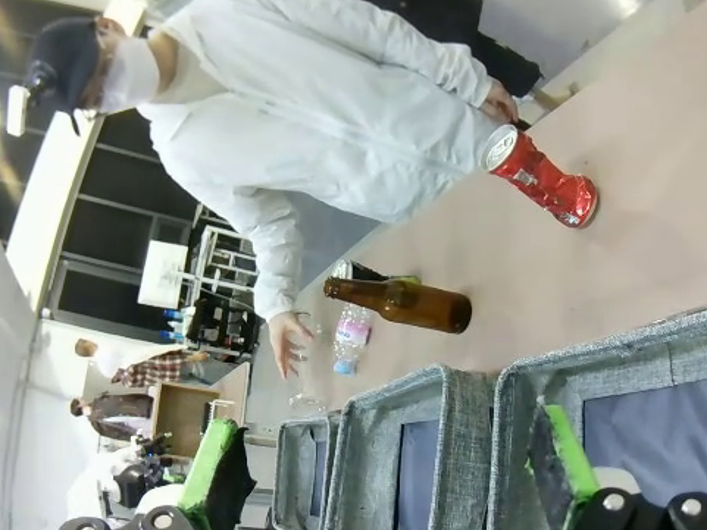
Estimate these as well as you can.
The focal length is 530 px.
At what distance from the camera does pixel x=191, y=262 appear, in metres? Leave out the unit.
Answer: 5.75
Is pixel x=610, y=16 less than 4 m out from the lens? True or false?
Answer: true
Please give distance of pixel x=138, y=388 from pixel x=579, y=322. Answer in metres. Leave out the unit.
Answer: 5.04
Give me the depth of pixel x=138, y=388. Answer in metres. Leave out the unit.
Answer: 4.82
